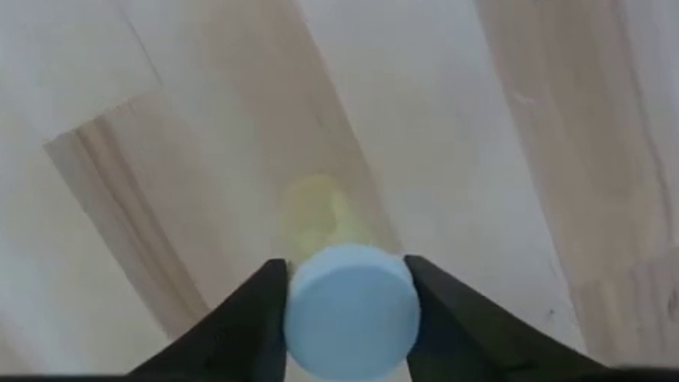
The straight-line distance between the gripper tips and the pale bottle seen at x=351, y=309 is 0.9 in.
